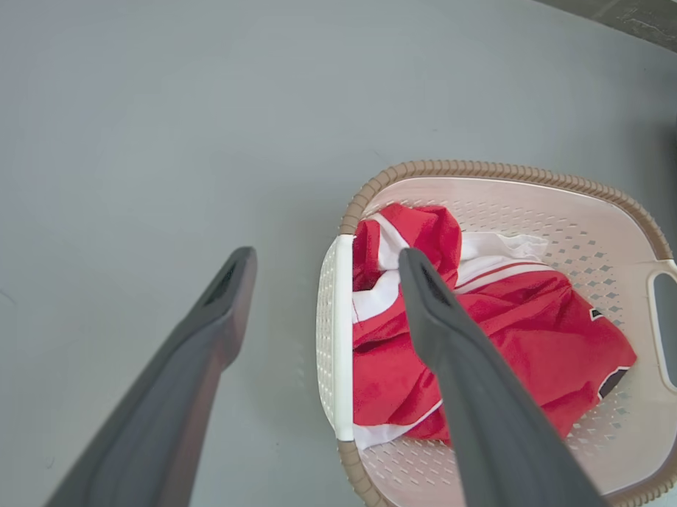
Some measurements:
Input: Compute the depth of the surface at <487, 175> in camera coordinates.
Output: 27.7 cm
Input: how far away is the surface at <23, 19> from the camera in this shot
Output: 30.5 cm
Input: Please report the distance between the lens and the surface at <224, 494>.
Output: 30.5 cm
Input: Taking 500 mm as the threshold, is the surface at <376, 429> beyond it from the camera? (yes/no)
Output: no
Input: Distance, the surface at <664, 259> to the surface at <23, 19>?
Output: 60.9 cm
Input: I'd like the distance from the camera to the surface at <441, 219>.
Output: 30.3 cm
